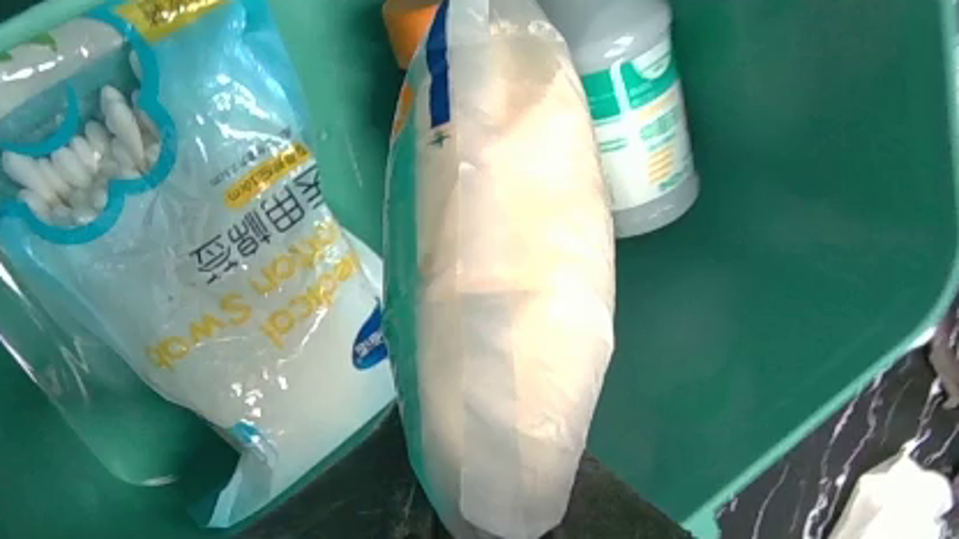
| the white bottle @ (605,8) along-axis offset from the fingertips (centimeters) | 13.0 |
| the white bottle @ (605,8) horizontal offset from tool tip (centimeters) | right by 3.1 |
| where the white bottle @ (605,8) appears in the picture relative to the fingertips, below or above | above |
